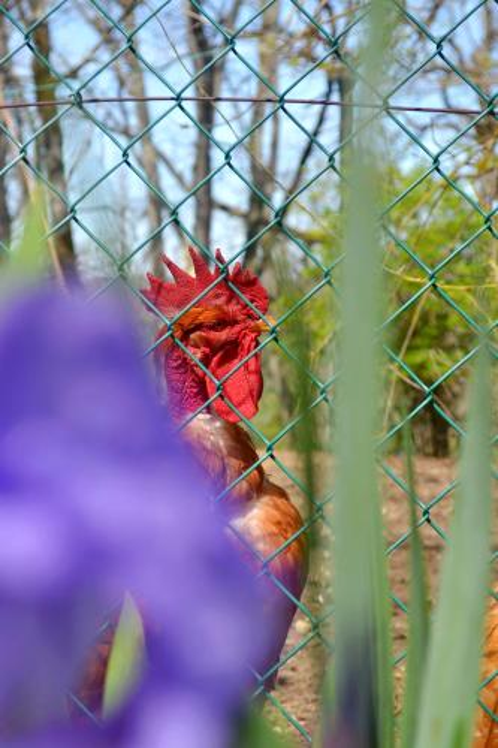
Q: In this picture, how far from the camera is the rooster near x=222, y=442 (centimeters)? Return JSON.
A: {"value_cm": 107.1}
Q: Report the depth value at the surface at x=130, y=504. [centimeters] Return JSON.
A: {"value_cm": 45.6}
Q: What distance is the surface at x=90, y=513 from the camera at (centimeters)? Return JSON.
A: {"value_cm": 45.6}
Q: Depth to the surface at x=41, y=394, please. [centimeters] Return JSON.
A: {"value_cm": 45.8}
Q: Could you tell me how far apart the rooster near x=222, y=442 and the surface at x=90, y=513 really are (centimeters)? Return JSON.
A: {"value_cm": 61.5}
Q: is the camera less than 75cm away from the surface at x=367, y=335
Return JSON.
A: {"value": true}
